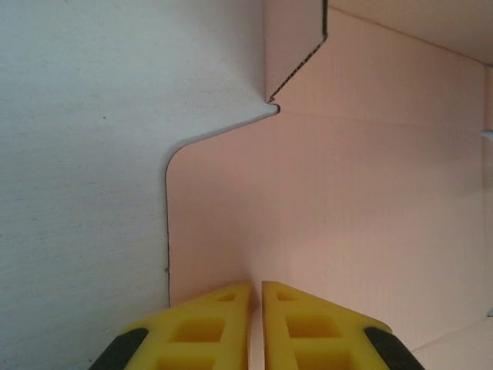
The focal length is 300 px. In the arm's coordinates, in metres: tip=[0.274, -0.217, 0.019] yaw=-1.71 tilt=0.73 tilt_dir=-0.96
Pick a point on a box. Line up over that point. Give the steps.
Box: at (347, 216)
Going straight down, the gripper lands at: (246, 295)
Error right in the picture ≈ 0.046 m
Error up in the picture ≈ 0.023 m
Picture right, in the arm's axes = (cos(yaw), sin(yaw)) = (cos(-1.71), sin(-1.71)) = (-0.139, -0.990)
Picture up, in the arm's axes = (-sin(yaw), cos(yaw)) = (0.990, -0.139)
Move = error right * picture right + error up * picture up = 0.046 * (-0.139, -0.990) + 0.023 * (0.990, -0.139) = (0.016, -0.049) m
Goal = tip + move = (0.274, -0.217) + (0.016, -0.049) = (0.290, -0.266) m
Distance to move = sqrt(0.016^2 + (-0.049)^2) = 0.052 m
Lined up before moving (within 0.02 m)? 0.052 >= 0.02, so no
